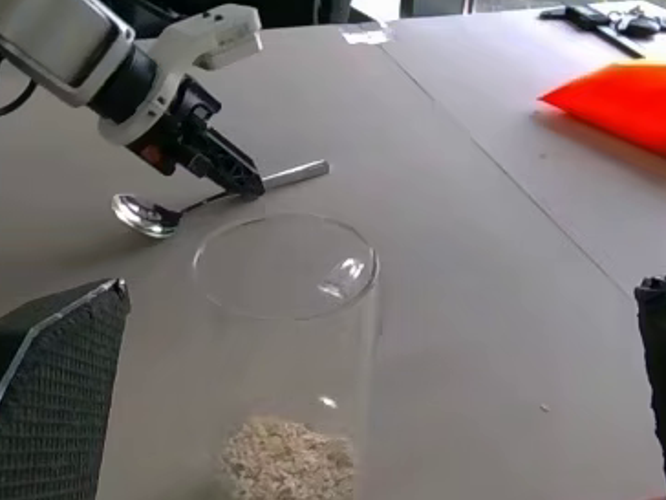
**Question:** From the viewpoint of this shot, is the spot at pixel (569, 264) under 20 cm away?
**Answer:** no

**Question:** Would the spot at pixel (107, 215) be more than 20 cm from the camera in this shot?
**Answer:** yes

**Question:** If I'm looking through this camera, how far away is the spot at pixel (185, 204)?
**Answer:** approx. 51.7 cm

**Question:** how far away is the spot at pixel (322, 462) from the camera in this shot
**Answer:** approx. 29.3 cm

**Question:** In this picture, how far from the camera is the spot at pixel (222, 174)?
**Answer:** approx. 48.4 cm

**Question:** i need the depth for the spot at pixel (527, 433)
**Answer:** approx. 34.7 cm

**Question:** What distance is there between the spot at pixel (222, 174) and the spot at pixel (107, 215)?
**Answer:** approx. 9.2 cm

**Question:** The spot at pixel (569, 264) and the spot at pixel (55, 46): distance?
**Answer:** approx. 33.6 cm

